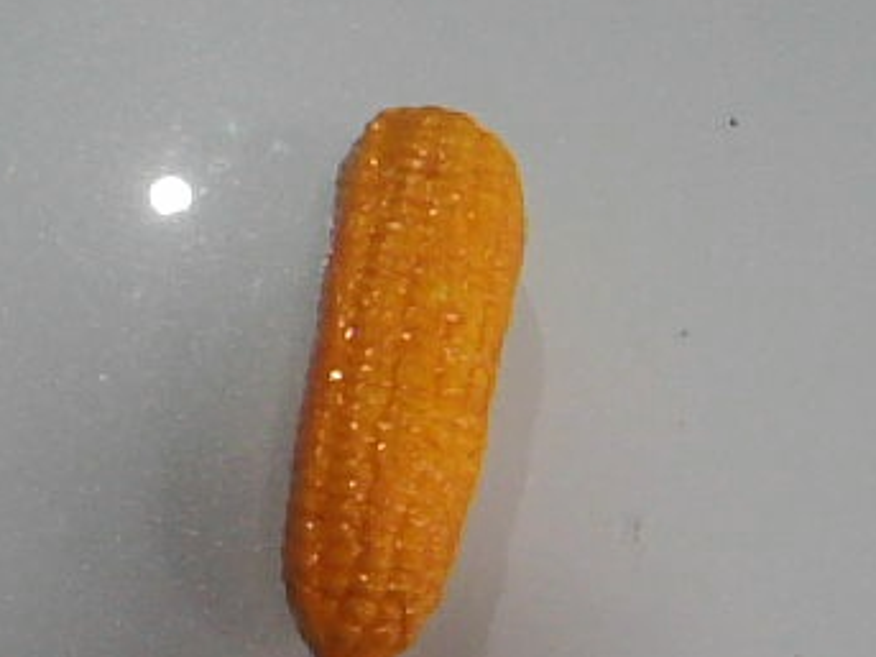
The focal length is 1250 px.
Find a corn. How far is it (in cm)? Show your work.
Location: (422, 274)
Endpoints: (308, 383), (485, 412)
Apparent span = √((485 − 308)² + (412 − 383)²) = 179 px
Real span ≈ 3.9 cm
Distance from the camera = focal length × real span / apparent span = 1250 × 3.9 / 179 = 27.2 cm
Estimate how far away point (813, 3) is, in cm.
35.2
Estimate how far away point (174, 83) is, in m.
0.34
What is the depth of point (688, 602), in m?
0.29
